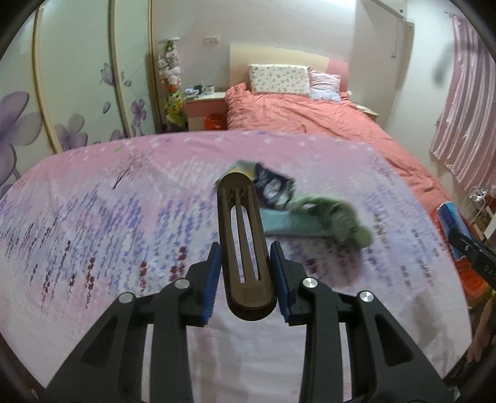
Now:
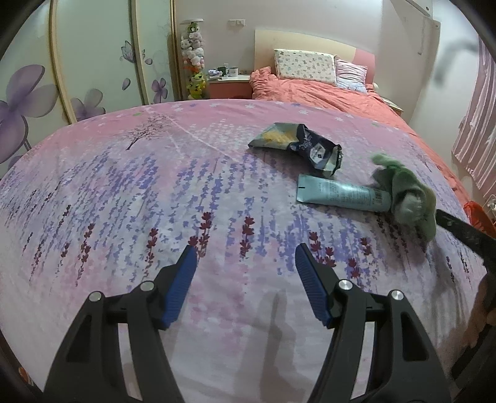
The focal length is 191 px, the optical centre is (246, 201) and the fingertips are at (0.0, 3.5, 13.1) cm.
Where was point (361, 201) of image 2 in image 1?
[308, 228]
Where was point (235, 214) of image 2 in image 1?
[204, 247]
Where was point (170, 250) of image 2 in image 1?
[158, 278]
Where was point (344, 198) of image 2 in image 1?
[294, 227]
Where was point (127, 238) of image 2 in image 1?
[123, 269]
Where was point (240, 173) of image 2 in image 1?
[207, 211]
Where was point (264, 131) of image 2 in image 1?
[228, 169]
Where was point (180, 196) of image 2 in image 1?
[161, 233]
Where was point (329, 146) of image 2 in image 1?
[283, 180]
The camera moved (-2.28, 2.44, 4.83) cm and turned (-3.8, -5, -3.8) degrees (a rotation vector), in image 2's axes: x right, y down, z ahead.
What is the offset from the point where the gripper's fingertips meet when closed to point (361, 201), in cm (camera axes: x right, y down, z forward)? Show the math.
Match in image 1: (308, 228)
Lens distortion: too large to triangulate
Depth: about 16.7 cm
Right of the camera: about 11.5 cm
Down from the camera: about 0.0 cm
From the fingertips = (right, down, depth) - fingertips = (11.5, 0.0, 16.7) - (0.0, 3.5, 13.1) = (11.5, -3.5, 3.6) cm
Is that point where the fingertips would close? no
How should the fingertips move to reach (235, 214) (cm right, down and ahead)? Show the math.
Match in image 1: (204, 247)
Lens distortion: too large to triangulate
Depth: about 17.1 cm
Right of the camera = (x - centre x) * depth / focal length = (235 - 246) * 17.1 / 191 = -1.0 cm
Down from the camera = (y - centre y) * depth / focal length = (214 - 201) * 17.1 / 191 = 1.2 cm
From the fingertips = (right, down, depth) - fingertips = (-1.0, 1.2, 17.1) - (0.0, 3.5, 13.1) = (-1.0, -2.3, 4.0) cm
Is that point where the fingertips would close? no
